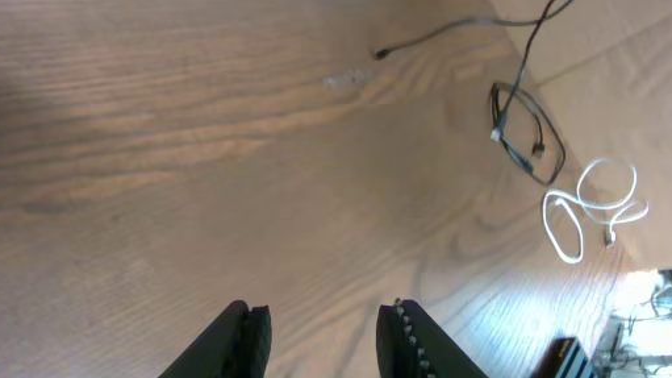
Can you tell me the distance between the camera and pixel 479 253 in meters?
0.549

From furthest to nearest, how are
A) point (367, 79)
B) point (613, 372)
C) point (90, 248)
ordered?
point (613, 372), point (367, 79), point (90, 248)

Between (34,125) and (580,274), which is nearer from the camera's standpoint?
(34,125)

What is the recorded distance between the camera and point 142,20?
1.186 feet

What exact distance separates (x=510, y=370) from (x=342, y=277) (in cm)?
26.0

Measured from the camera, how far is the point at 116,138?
31.7 centimetres

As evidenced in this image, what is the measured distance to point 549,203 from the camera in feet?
2.319

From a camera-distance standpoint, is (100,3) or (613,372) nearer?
(100,3)

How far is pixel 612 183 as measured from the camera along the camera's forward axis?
2.667ft

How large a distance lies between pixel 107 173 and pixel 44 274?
3.12 inches

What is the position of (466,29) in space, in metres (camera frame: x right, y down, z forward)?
(0.225, -0.276, 0.735)

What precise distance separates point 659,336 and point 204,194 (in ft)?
10.433

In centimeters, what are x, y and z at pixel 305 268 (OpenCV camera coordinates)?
(-2.7, 7.0, 38.5)

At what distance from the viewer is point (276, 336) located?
348mm

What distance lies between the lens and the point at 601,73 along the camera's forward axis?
2.505ft

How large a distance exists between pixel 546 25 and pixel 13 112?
33.13 inches

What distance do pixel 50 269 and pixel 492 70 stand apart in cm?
70.6

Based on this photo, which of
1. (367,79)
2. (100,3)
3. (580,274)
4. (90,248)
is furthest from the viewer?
(580,274)

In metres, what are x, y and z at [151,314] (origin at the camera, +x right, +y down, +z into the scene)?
(-0.128, 0.087, 0.296)

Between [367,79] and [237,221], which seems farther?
[367,79]

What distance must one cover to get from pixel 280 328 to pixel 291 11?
0.341 metres

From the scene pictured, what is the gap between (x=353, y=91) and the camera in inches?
19.73

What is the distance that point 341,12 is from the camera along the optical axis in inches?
21.12
